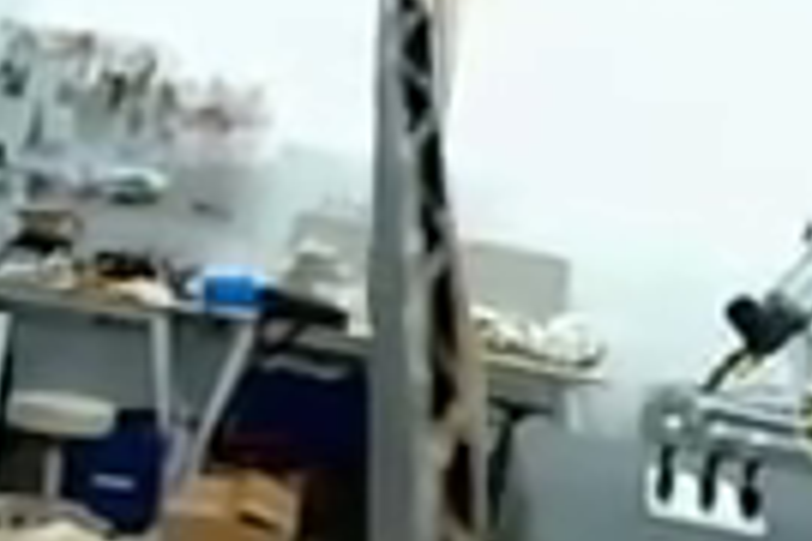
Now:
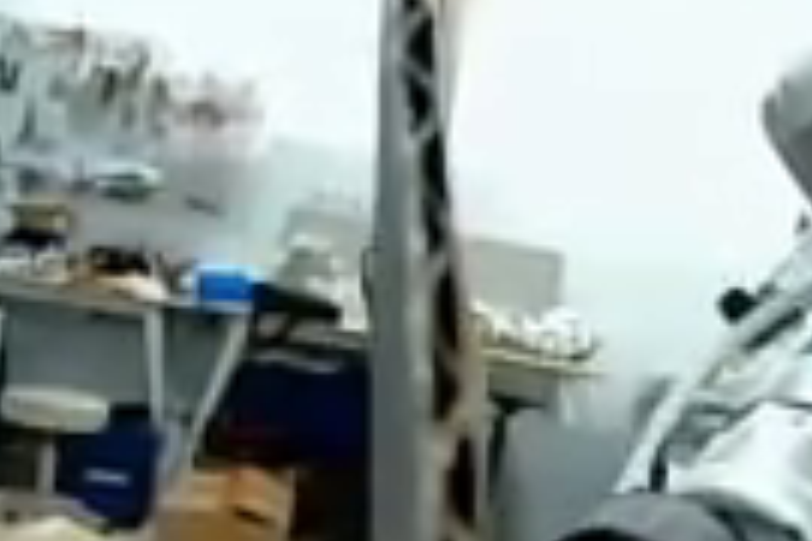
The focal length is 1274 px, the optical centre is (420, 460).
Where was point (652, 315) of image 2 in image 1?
[660, 323]
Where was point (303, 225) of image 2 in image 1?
[311, 231]
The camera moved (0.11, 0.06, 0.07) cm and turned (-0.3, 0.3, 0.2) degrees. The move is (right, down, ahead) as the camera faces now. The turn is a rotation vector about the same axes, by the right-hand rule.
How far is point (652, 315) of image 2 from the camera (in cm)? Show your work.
Match in image 1: (660, 323)
Lens distortion: small
Corrected for the turn = (660, 323) rotated by (0.3, -0.3, -0.2) degrees = (653, 316)
Parallax in x = 653 - 652 = 1 px, too small to triangulate
Depth by eye ≈ 499.2 cm
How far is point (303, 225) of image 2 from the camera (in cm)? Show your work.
Match in image 1: (311, 231)
Lens distortion: small
Corrected for the turn = (311, 231) rotated by (0.3, -0.3, -0.2) degrees = (303, 224)
Parallax in y = 224 - 225 = -1 px, too small to triangulate
Depth by eye ≈ 491.8 cm
